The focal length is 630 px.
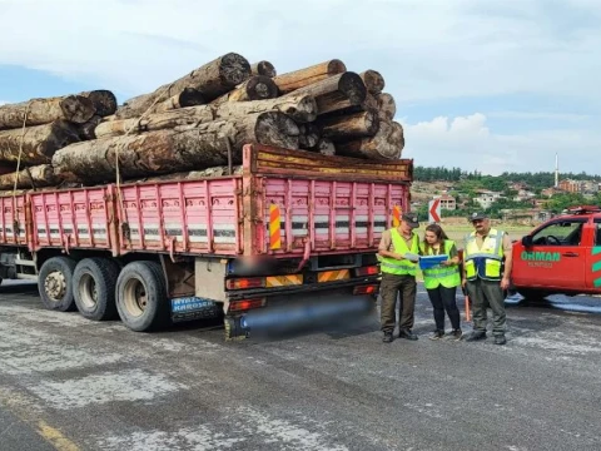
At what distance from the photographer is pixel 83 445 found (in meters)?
4.17

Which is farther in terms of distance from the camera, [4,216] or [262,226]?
[4,216]

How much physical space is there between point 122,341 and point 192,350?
1.10m

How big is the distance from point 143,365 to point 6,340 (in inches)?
98.9

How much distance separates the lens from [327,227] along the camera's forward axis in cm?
750

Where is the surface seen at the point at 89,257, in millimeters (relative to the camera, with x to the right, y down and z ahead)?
(-3113, 472, 9493)

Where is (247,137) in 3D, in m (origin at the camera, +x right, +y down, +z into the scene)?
(-0.59, -0.99, 7.11)

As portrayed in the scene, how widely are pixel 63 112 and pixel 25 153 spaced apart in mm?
993

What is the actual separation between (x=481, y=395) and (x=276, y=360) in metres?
2.20

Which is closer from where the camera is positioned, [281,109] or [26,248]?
[281,109]

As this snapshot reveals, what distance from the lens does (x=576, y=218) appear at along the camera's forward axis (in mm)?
9129

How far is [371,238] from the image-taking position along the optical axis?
26.5 ft

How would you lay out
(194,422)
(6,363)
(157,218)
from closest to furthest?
1. (194,422)
2. (6,363)
3. (157,218)

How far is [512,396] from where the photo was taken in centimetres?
495

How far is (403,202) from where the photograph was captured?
858 cm

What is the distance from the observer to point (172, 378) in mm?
5795

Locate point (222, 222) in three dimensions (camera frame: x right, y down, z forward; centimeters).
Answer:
(-86, -3, 701)

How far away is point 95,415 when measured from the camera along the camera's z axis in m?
4.78

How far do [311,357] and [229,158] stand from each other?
2419 millimetres

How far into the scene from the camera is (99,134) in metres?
10.1

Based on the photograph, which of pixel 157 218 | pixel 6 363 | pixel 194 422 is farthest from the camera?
pixel 157 218

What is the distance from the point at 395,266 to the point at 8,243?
733 cm

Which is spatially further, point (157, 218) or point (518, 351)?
point (157, 218)
